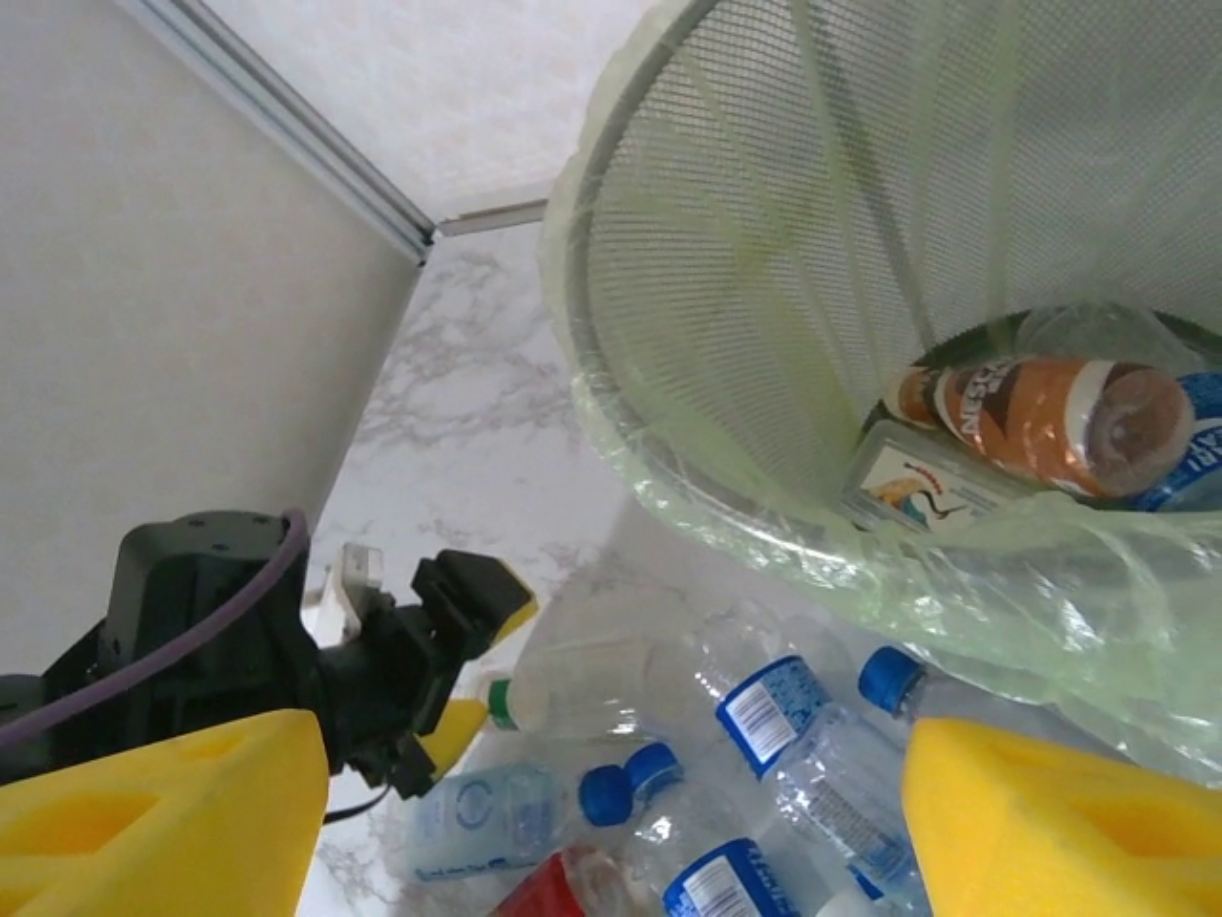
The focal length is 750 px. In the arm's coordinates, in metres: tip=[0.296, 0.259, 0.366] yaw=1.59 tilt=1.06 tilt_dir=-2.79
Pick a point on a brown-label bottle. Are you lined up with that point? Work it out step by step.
Brown-label bottle: pixel (1041, 423)
Spot straight below the gripper: (992, 871)
Gap right in the image ≈ 0.072 m
Gap up in the image ≈ 0.163 m
Image right, in the arm's axes = (cos(yaw), sin(yaw)) = (cos(1.59), sin(1.59)) = (-0.019, 1.000)
Image up, in the arm's axes = (-sin(yaw), cos(yaw)) = (-1.000, -0.019)
Move = gap right × image right + gap up × image up = 0.072 × (-0.019, 1.000) + 0.163 × (-1.000, -0.019) = (-0.164, 0.069) m
New position = tip + move = (0.296, 0.259) + (-0.164, 0.069) = (0.132, 0.328) m
Length of the move = √((-0.164)² + 0.069²) = 0.178 m
Lined up (within 0.02 m)? 0.178 ≥ 0.02, so no
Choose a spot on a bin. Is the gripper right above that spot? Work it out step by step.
Bin: pixel (764, 287)
Spot straight below the gripper: (992, 871)
Gap right in the image ≈ -0.021 m
Gap up in the image ≈ 0.233 m
Image right, in the arm's axes = (cos(yaw), sin(yaw)) = (cos(1.59), sin(1.59)) = (-0.019, 1.000)
Image up, in the arm's axes = (-sin(yaw), cos(yaw)) = (-1.000, -0.019)
Move = gap right × image right + gap up × image up = -0.021 × (-0.019, 1.000) + 0.233 × (-1.000, -0.019) = (-0.233, -0.025) m
New position = tip + move = (0.296, 0.259) + (-0.233, -0.025) = (0.063, 0.234) m
Length of the move = √((-0.233)² + (-0.025)²) = 0.234 m
Lined up (within 0.02 m)? 0.234 ≥ 0.02, so no
